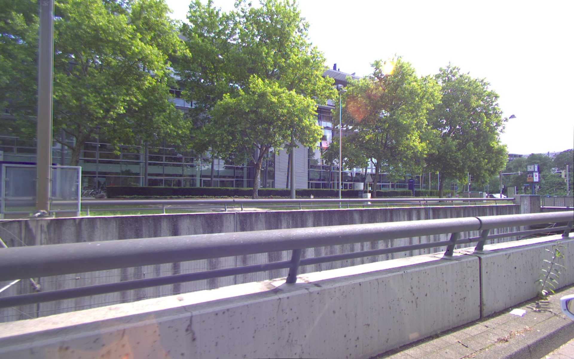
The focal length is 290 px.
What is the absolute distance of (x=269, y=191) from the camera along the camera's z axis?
115ft

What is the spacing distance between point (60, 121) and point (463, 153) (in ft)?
122

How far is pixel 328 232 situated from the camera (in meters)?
11.9

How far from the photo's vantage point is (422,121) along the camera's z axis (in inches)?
1230

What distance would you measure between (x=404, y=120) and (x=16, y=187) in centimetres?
4459

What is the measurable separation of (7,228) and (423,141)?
3352 centimetres

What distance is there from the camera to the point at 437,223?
15441mm

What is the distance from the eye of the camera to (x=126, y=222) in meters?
8.30

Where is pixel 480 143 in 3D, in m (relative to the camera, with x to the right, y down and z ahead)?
(22.95, -4.36, 35.27)

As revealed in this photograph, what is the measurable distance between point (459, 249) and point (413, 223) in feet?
13.8

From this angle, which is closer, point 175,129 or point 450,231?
point 450,231

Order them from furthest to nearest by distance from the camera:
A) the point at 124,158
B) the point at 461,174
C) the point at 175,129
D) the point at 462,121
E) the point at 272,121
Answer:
1. the point at 461,174
2. the point at 124,158
3. the point at 462,121
4. the point at 272,121
5. the point at 175,129

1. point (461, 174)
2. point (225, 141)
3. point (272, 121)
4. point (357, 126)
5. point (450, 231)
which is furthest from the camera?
point (461, 174)

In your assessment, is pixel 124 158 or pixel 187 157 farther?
pixel 187 157

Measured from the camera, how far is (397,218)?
1397cm

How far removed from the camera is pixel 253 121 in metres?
20.7

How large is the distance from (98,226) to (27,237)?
4.82 feet

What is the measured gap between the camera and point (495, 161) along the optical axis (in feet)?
119

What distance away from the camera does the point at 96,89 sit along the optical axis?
66.2 inches

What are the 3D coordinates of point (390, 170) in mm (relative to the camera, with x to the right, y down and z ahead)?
(10276, -1100, 29801)

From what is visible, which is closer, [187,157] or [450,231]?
[450,231]

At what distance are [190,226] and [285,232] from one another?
3412 mm

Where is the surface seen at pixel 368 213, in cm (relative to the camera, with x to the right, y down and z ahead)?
(350, 135, 1297)
